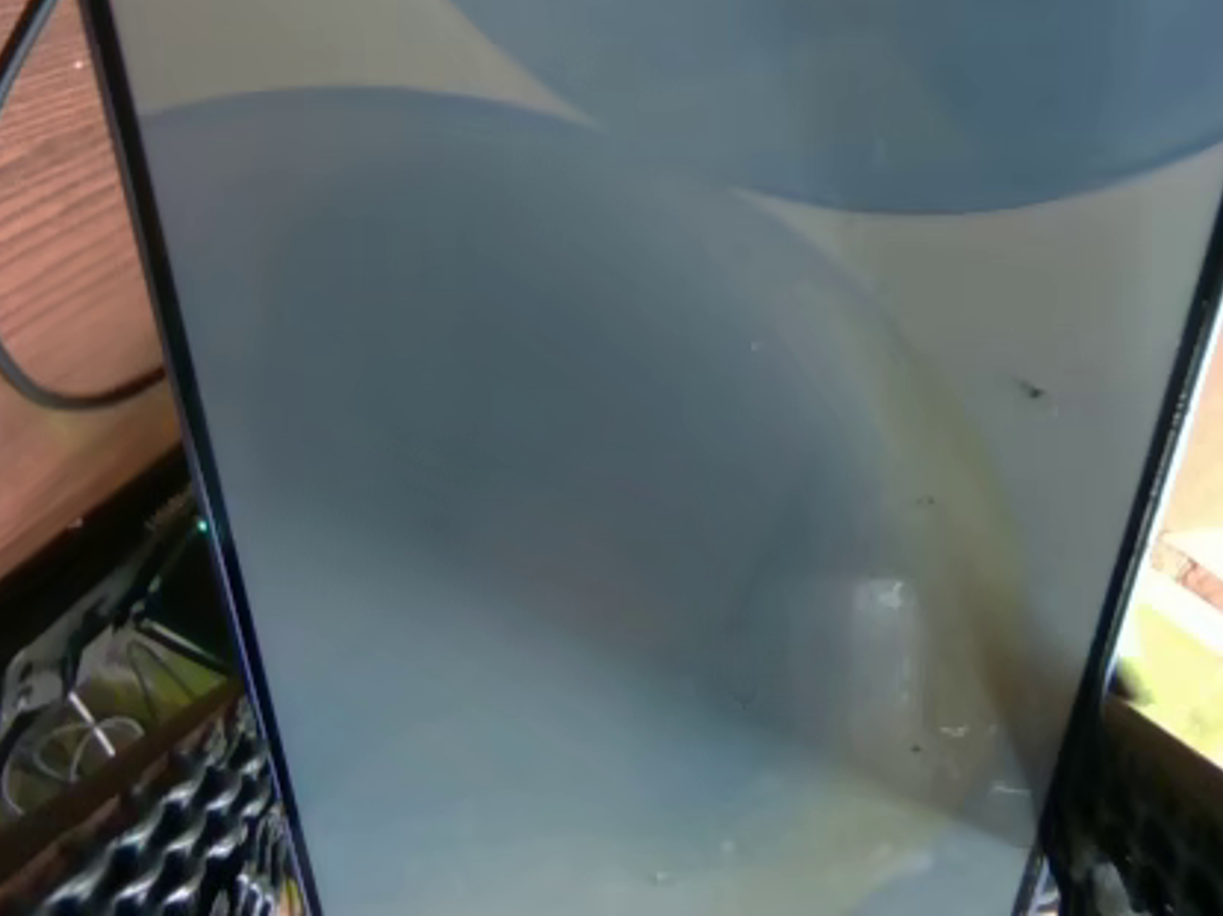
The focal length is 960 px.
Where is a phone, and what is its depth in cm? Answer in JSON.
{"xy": [696, 175], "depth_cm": 6.3}
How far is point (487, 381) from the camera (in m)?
0.069
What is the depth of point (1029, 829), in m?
0.087
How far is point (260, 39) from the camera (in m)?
0.061
